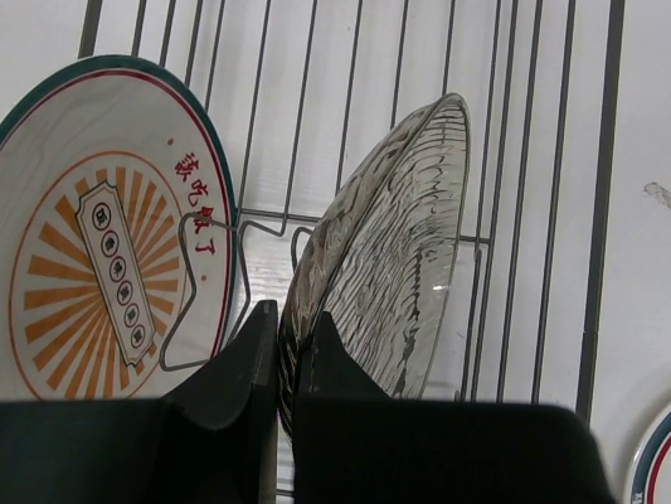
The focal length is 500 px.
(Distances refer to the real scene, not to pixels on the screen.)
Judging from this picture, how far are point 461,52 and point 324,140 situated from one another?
11.5cm

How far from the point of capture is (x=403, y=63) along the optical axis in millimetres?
346

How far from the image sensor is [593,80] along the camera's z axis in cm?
35.0

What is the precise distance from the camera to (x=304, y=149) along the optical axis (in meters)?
0.338

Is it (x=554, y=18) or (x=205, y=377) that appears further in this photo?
(x=554, y=18)

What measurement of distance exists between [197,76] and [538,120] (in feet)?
0.779

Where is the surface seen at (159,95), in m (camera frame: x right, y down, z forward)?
(-0.080, -0.071, 0.222)

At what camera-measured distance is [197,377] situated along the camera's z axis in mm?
89

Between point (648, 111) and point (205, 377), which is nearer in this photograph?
point (205, 377)

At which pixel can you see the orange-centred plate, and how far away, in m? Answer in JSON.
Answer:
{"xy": [79, 258], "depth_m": 0.199}

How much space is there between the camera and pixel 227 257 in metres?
0.313

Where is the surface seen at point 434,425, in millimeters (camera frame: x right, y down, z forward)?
(7, 12, 33)

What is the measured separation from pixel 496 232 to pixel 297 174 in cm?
14.0

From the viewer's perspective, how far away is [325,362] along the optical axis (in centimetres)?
9.8

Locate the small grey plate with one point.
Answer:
(399, 258)

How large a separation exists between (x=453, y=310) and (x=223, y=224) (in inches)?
6.34

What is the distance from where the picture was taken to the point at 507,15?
13.89 inches

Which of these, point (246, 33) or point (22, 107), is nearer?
point (22, 107)

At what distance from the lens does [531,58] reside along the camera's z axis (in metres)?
0.350
